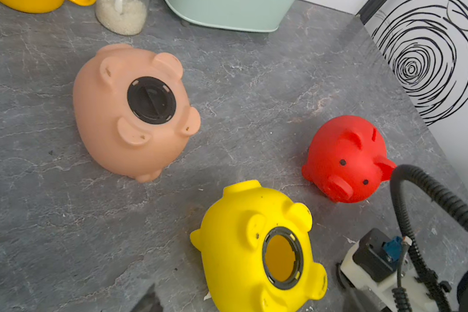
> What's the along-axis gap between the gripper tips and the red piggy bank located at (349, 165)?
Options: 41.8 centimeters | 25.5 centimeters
25.5 centimeters
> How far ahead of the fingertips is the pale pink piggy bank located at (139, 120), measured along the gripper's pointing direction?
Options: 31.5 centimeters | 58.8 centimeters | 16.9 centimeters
16.9 centimeters
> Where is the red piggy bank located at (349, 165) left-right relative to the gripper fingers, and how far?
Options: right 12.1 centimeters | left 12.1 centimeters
right 12.1 centimeters
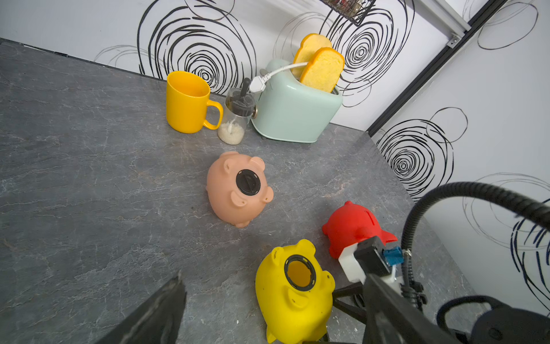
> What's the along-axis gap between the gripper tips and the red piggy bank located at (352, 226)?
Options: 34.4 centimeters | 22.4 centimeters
22.4 centimeters
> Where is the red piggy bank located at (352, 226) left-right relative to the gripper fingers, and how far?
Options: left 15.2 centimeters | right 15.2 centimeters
right 15.2 centimeters
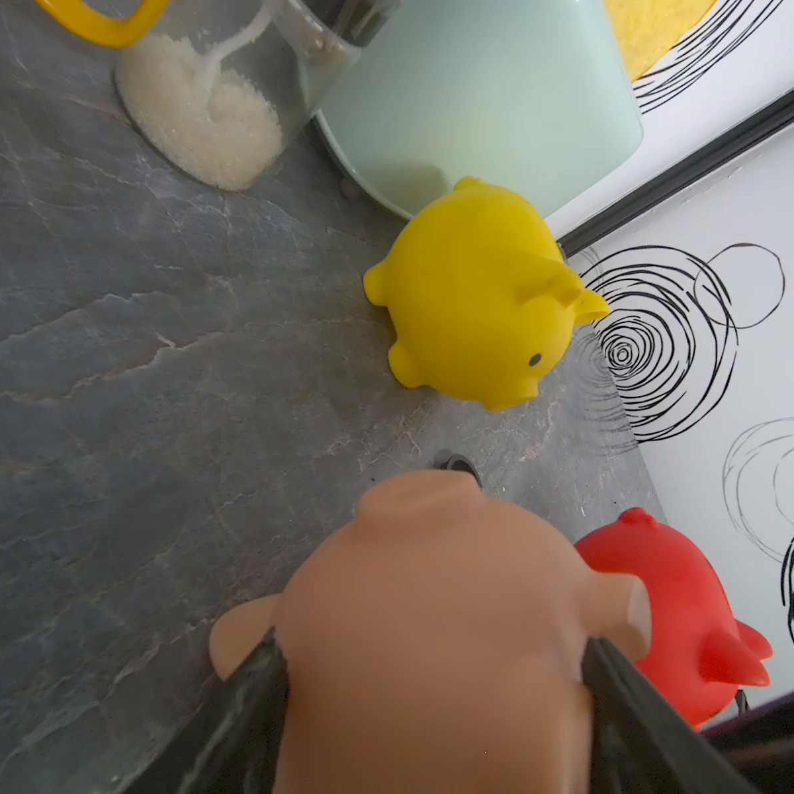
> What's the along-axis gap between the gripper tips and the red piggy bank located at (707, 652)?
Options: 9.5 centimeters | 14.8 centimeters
9.5 centimeters
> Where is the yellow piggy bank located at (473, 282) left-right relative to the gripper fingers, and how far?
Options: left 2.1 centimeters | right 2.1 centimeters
right 2.1 centimeters
